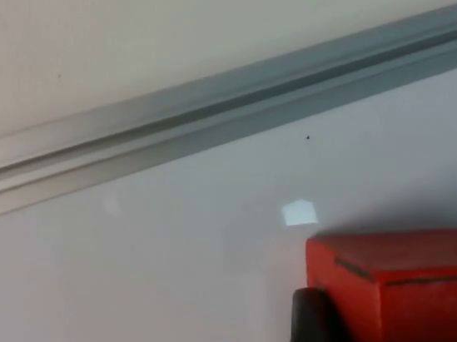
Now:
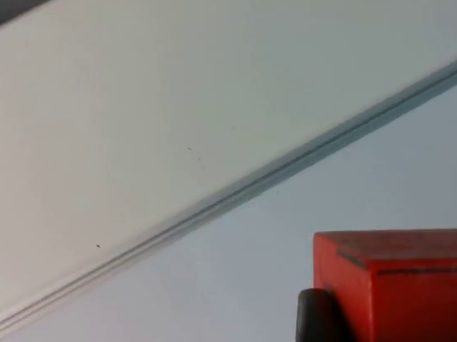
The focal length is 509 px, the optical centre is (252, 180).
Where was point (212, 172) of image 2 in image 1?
[110, 38]
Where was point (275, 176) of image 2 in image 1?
[290, 95]
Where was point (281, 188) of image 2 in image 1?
[299, 132]
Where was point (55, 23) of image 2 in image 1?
out of view
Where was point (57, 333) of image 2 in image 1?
out of view
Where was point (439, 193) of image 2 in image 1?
out of view
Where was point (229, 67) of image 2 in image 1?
out of view
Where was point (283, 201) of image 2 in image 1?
[295, 169]
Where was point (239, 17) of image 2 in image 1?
out of view
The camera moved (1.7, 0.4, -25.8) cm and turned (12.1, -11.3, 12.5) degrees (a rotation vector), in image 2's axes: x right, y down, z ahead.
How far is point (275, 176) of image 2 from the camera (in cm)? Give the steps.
Same point in image 1: (290, 95)
Lens distortion: small
Without the rotation = (290, 95) rotated by (-12.1, 11.3, -12.5) degrees = (384, 184)
Shift in x = 384 - 275 = 109 px
Pixels from centre = 384 - 252 = 132 px
Depth = (focal length · move right - pixels from centre · move ahead) / shift = (509 · 1.7 - 132 · (-25.8)) / 109 = (865.3 - (-3405.6)) / 109 = 4270.9 / 109 = 39.2 cm
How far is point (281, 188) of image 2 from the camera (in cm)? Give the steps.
Same point in image 1: (299, 132)
Lens distortion: small
Without the rotation = (299, 132) rotated by (-12.1, 11.3, -12.5) degrees = (403, 219)
Shift in x = 403 - 281 = 122 px
Pixels from centre = 403 - 252 = 151 px
Depth = (focal length · move right - pixels from centre · move ahead) / shift = (509 · 1.7 - 151 · (-25.8)) / 122 = (865.3 - (-3895.8)) / 122 = 4761.1 / 122 = 39.0 cm
